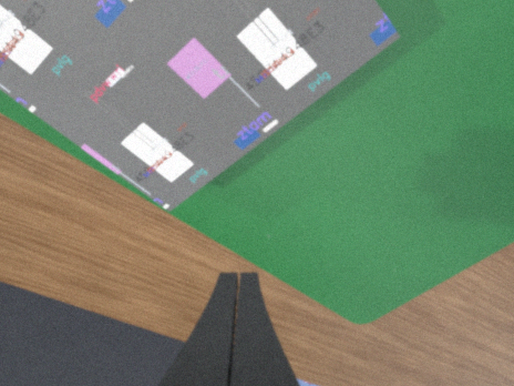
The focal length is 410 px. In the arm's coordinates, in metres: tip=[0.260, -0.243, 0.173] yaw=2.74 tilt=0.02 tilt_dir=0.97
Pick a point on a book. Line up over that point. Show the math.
Book: pixel (151, 26)
Where the gripper would land: (251, 126)
Offset right in the picture ≈ -0.032 m
Offset up in the picture ≈ 0.055 m
Picture right, in the arm's axes = (cos(yaw), sin(yaw)) = (cos(2.74), sin(2.74)) = (-0.920, 0.391)
Picture up, in the arm's axes = (-sin(yaw), cos(yaw)) = (-0.391, -0.920)
Move = offset right · picture right + offset up · picture up = -0.032 · (-0.920, 0.391) + 0.055 · (-0.391, -0.920) = (0.008, -0.063) m
Goal = tip + move = (0.260, -0.243) + (0.008, -0.063) = (0.268, -0.306) m
Distance to move = √(0.008² + (-0.063)²) = 0.064 m
Lined up before moving (within 0.02 m)? 0.064 ≥ 0.02, so no
